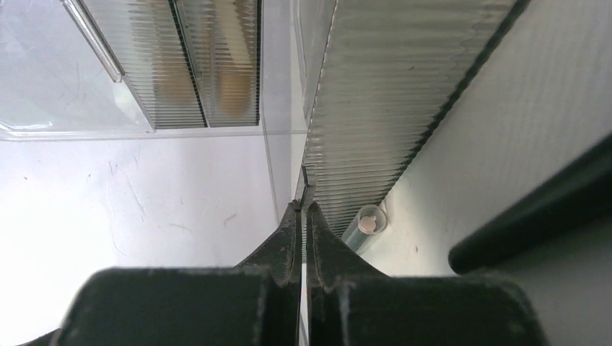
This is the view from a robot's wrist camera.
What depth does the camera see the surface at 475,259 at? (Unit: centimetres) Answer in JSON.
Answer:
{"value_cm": 8.5}
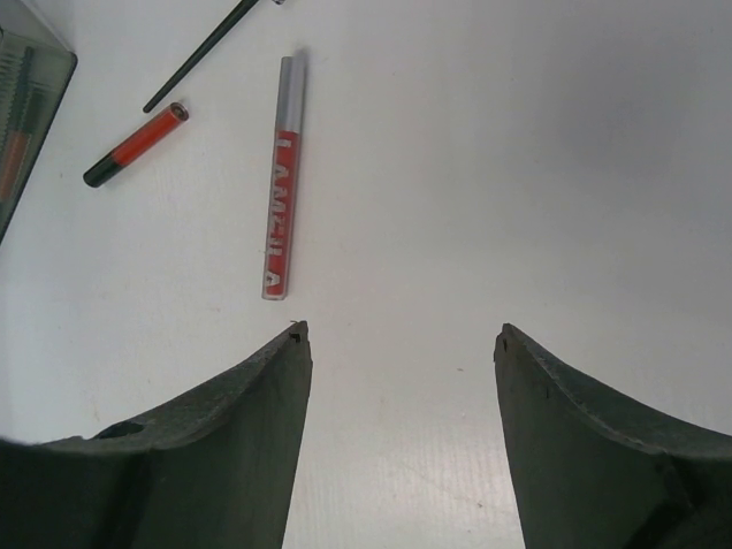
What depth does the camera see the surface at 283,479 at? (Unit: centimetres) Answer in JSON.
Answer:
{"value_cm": 11.7}
